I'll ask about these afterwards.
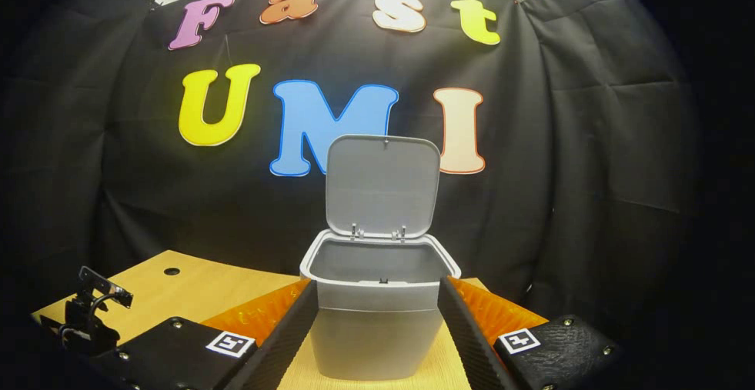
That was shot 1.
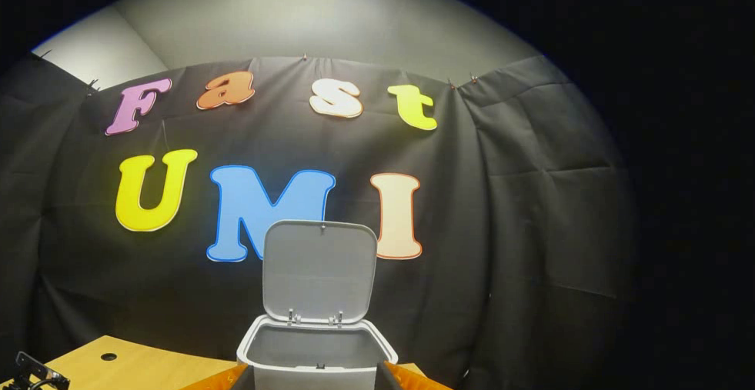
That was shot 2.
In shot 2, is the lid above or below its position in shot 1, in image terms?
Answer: Below
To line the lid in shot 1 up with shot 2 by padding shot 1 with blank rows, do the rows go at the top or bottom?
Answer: Top
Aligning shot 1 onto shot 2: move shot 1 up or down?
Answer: Down
